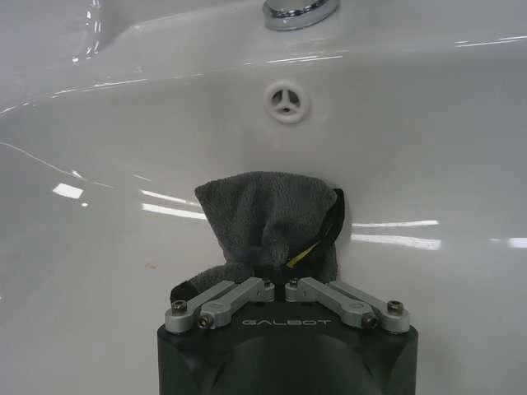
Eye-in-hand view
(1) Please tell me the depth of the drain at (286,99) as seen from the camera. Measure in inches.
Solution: 8.1 inches.
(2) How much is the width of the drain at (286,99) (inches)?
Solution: 1.1 inches.
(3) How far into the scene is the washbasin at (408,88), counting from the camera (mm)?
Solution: 176 millimeters.
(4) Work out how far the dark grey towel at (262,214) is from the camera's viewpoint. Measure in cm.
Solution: 20.4 centimeters.
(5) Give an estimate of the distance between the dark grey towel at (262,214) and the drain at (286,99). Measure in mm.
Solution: 75 millimeters.
